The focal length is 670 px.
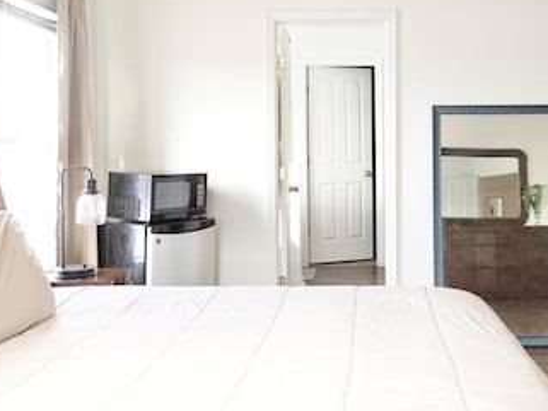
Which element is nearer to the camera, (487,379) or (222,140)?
(487,379)

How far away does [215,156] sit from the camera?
419cm

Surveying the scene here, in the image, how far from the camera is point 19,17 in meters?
3.34

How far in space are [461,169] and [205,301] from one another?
226 centimetres

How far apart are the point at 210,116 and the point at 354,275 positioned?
8.48ft

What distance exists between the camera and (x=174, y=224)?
12.5ft

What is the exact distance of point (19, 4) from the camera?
3303mm

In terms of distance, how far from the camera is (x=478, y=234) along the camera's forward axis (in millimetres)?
4157

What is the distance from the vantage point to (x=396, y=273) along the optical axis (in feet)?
13.6

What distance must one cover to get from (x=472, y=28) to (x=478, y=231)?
128 cm

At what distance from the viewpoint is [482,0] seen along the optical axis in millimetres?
3916

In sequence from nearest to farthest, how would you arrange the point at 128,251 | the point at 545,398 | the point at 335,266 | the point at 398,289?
the point at 545,398, the point at 398,289, the point at 128,251, the point at 335,266

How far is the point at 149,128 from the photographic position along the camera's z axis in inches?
166

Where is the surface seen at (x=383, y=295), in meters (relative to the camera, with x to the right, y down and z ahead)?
(0.40, 0.32, 2.41)

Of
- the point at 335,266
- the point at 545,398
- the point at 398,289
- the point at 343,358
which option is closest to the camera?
the point at 545,398

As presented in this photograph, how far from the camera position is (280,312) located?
2230 millimetres

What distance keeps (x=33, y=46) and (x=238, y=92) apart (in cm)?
118

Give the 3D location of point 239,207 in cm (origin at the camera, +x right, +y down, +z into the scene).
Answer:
(-20, 1, 420)

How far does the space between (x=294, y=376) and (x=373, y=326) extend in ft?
1.55

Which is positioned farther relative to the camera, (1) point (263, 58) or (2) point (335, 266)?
(2) point (335, 266)

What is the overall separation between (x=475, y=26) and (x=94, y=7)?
7.70ft

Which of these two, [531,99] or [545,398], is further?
[531,99]

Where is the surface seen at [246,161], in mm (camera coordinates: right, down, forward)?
(-162, -278, 4169)
